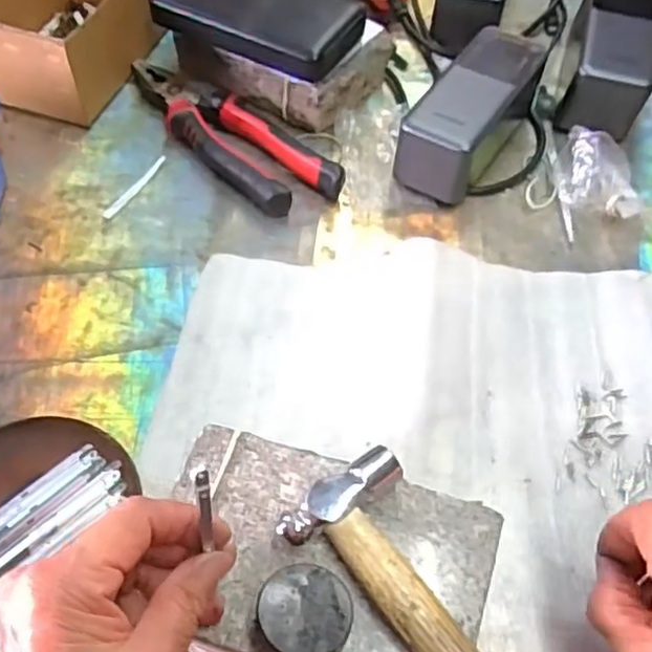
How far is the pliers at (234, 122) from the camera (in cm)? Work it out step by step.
Opposite edges: (132, 69), (337, 201)
Real size across the line of sight ~ 18.6 cm
Size in the image = sqrt((337 - 132)**2 + (201 - 69)**2) = 244 px
Focal length ~ 690 px
Distance = focal length * real size / size in the image = 690 * 18.6 / 244 = 52.6 cm
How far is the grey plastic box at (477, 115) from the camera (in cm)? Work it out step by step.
Opposite edges: (520, 35), (409, 189)
Real size across the line of sight ~ 13.7 cm
Size in the image = sqrt((520 - 409)**2 + (189 - 35)**2) = 190 px
Distance = focal length * real size / size in the image = 690 * 13.7 / 190 = 49.8 cm
